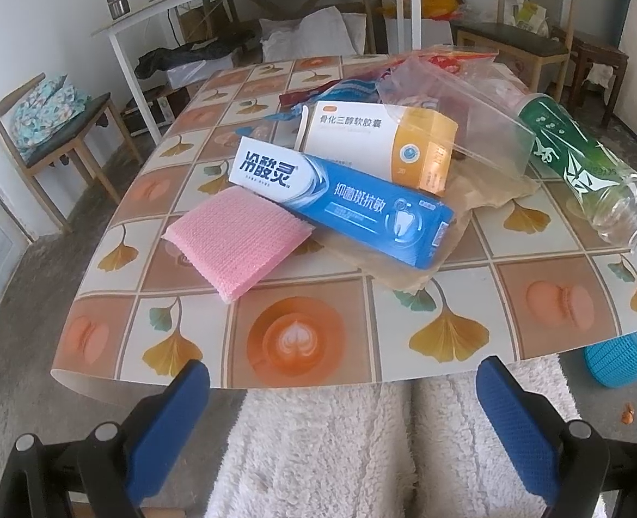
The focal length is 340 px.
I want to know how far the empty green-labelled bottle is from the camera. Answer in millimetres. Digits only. 211
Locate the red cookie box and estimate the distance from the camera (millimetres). Not in view.
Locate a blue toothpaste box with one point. (343, 196)
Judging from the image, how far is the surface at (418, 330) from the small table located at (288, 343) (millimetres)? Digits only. 86
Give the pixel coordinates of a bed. No bed in this image.
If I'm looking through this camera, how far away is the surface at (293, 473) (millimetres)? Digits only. 171
